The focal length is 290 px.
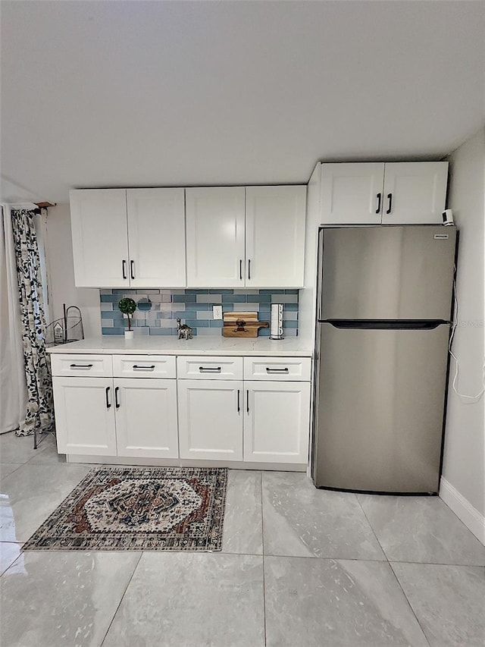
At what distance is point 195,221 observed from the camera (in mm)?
2338

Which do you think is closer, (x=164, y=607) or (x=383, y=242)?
(x=164, y=607)

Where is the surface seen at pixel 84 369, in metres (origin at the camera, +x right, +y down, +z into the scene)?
(-1.22, 0.36, 2.22)

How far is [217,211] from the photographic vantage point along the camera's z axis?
91.4 inches

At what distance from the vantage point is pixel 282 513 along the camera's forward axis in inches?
70.2

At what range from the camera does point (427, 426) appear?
6.18 ft

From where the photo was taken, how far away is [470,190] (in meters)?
1.67

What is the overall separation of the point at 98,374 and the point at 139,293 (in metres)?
0.89

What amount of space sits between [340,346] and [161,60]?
1664 millimetres

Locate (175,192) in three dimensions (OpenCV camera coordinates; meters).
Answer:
(-0.54, -1.06, 2.33)

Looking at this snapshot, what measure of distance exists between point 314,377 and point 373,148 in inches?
58.6

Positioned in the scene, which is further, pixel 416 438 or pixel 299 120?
pixel 416 438

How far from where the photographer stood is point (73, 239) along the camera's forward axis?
7.91 feet

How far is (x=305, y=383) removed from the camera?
2.09m

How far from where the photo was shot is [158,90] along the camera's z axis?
1238 millimetres

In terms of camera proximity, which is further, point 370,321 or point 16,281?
point 16,281

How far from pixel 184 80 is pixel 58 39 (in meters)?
0.44

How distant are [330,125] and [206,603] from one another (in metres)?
2.36

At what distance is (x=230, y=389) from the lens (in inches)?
84.4

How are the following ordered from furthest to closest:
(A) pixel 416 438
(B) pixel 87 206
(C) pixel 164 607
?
(B) pixel 87 206 → (A) pixel 416 438 → (C) pixel 164 607

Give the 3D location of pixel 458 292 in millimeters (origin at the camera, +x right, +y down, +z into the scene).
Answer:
(1328, -191, 1767)

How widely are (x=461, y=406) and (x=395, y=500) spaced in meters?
0.75

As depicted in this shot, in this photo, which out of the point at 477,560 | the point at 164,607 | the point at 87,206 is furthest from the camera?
the point at 87,206
